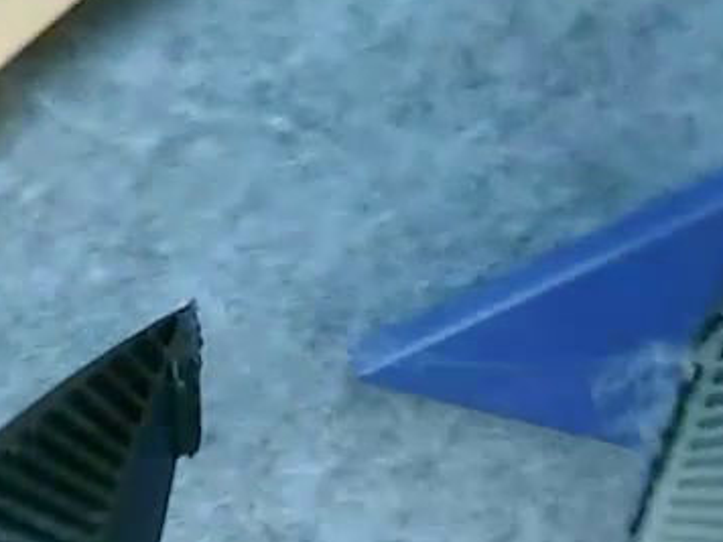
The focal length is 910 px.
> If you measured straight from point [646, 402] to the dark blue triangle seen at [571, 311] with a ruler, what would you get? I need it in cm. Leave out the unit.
2.1
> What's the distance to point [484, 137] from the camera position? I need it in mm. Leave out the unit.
134
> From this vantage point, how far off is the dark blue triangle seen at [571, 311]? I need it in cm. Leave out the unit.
14.0
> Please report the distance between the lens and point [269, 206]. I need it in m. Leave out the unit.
0.136
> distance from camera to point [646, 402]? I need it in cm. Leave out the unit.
14.9
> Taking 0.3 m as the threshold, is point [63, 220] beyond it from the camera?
no
